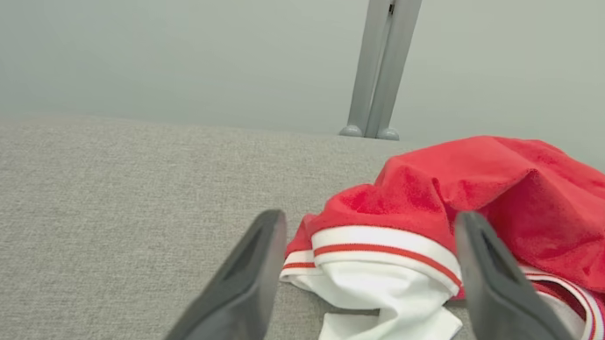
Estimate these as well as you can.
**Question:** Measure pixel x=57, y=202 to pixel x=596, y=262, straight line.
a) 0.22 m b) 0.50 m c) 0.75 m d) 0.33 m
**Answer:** d

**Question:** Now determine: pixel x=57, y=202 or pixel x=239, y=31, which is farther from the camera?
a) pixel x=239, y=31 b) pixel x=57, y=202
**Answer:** a

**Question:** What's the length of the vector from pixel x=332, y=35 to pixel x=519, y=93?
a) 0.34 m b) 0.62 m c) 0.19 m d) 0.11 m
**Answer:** a

